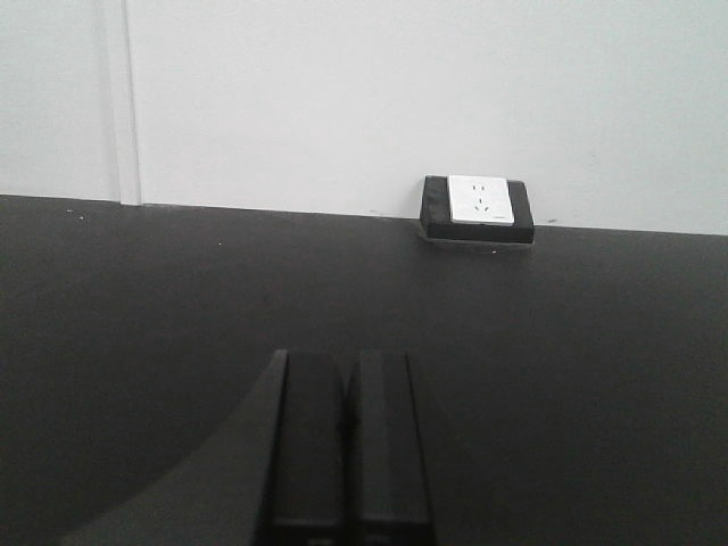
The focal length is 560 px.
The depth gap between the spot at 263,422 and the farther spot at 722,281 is fifty-eight centimetres.
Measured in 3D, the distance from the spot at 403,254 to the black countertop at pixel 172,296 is twenty-eight centimetres.
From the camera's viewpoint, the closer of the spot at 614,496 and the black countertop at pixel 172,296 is the spot at 614,496.
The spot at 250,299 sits fifty-five centimetres from the camera.
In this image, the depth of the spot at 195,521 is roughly seven centimetres.
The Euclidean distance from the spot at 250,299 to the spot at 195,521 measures forty-nine centimetres.
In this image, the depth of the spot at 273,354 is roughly forty-six centimetres.
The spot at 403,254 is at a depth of sixty-nine centimetres.
